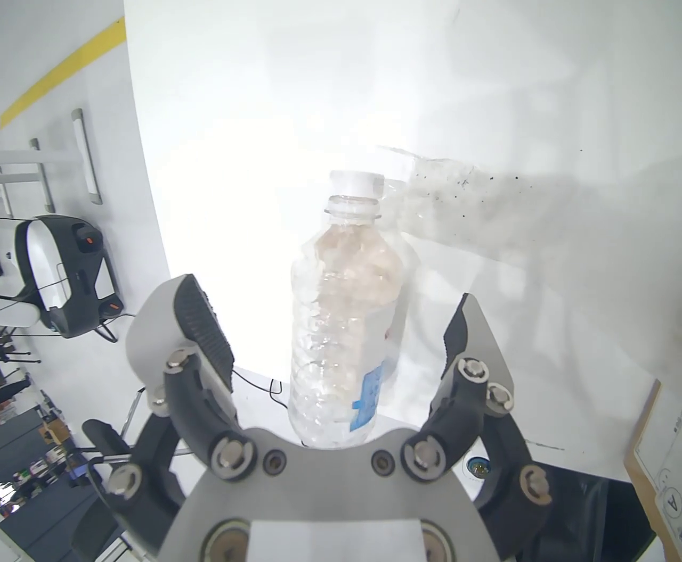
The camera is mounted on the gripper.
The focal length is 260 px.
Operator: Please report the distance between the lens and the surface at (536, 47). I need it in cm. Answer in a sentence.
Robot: Along the camera's viewing axis, the surface at (536, 47) is 10.9 centimetres out.
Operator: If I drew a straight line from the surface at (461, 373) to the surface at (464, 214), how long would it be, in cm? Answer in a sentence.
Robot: The actual distance between the surface at (461, 373) and the surface at (464, 214) is close to 10.2 centimetres.
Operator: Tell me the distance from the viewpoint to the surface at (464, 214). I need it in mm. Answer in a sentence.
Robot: The surface at (464, 214) appears at a camera distance of 147 millimetres.
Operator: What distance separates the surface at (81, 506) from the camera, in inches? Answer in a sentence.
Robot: In camera coordinates, the surface at (81, 506) has a depth of 89.0 inches.
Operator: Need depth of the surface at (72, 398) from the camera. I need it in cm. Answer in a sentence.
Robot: The estimated depth of the surface at (72, 398) from the camera is 263.2 centimetres.
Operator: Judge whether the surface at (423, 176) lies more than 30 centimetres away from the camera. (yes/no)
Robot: no
